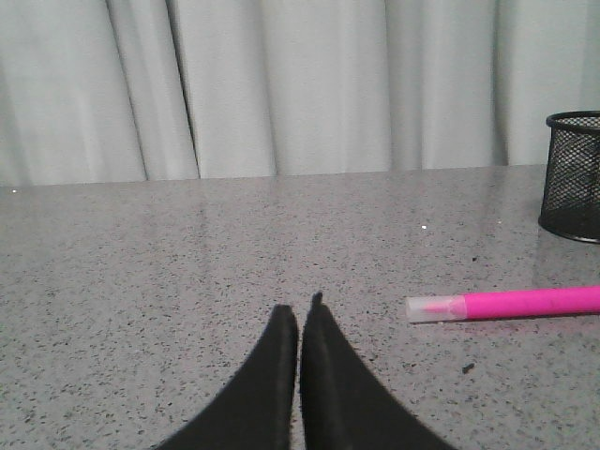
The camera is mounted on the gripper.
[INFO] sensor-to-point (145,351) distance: 28.1 centimeters
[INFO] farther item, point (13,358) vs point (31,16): Point (31,16)
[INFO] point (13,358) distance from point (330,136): 44.1 centimeters
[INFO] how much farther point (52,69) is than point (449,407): 36.1 centimeters
